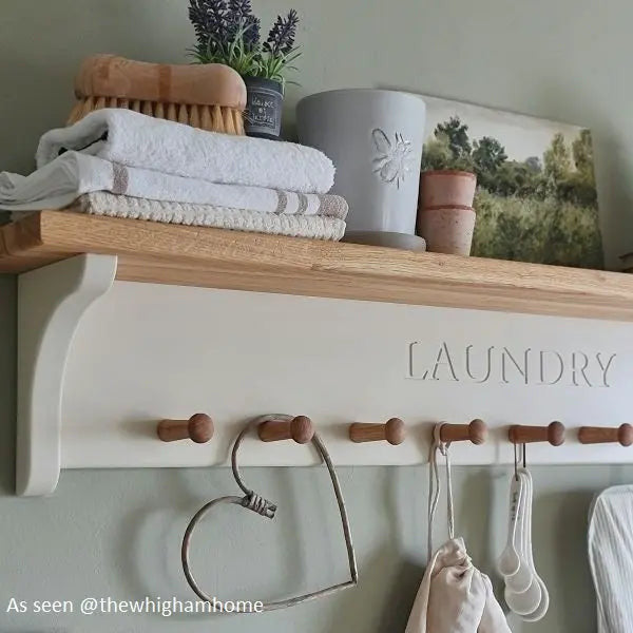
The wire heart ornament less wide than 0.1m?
No

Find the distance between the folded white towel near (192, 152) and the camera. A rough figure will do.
Approximately 1.3m

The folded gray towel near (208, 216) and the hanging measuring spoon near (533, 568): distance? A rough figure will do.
Approximately 0.6m

